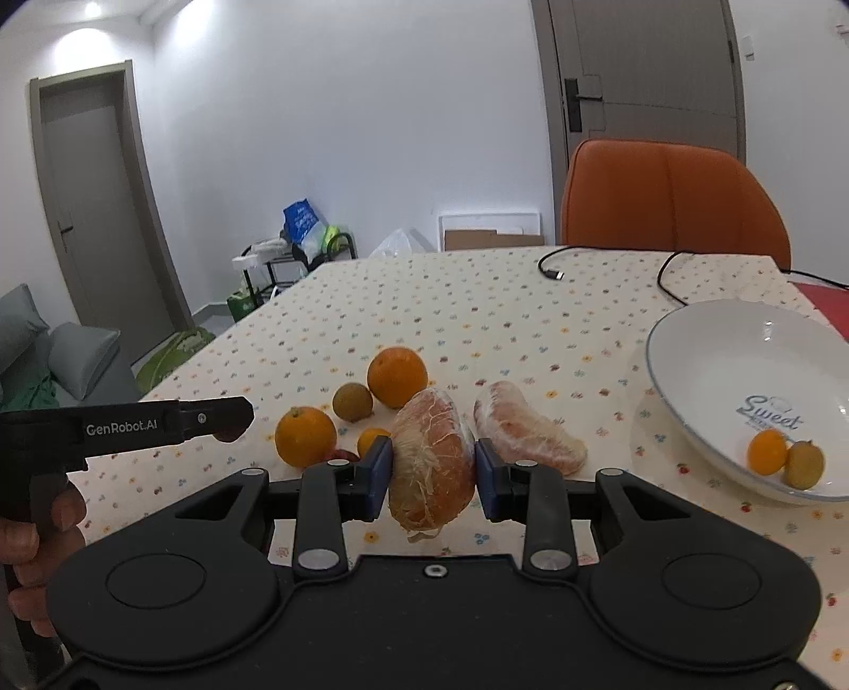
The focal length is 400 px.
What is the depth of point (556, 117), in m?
1.339
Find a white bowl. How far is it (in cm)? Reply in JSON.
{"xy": [735, 370], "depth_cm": 23.0}
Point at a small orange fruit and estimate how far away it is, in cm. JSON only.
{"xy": [305, 434], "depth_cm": 21.5}
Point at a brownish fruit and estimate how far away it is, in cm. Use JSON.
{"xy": [352, 401], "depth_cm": 25.5}
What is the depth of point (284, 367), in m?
0.340
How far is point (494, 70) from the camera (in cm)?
131.4
